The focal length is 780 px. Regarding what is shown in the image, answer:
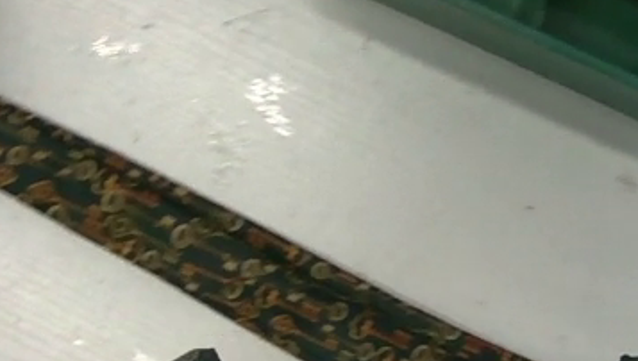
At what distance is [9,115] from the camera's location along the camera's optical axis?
38.4 cm

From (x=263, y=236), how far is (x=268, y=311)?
3.6cm

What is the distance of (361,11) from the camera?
0.386 m

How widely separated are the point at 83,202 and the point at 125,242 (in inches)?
1.04

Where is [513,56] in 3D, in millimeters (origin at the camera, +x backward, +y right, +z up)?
(-367, 93, 59)

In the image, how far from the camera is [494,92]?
1.260 feet

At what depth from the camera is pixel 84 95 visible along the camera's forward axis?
38.5 centimetres

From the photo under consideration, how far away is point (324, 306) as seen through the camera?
37.8 centimetres

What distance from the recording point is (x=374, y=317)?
1.238 ft

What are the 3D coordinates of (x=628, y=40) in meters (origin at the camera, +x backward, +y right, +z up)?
(-0.382, 0.155, 0.071)

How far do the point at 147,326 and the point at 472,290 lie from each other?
6.26 inches

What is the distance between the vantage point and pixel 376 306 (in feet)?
1.238

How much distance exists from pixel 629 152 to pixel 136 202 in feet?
0.800

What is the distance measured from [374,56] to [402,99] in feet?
0.080

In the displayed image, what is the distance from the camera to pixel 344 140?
38.4 cm

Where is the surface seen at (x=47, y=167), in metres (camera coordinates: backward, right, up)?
(-0.383, -0.123, 0.005)

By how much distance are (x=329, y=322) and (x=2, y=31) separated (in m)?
0.201

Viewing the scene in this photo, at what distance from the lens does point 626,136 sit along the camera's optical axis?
1.255ft
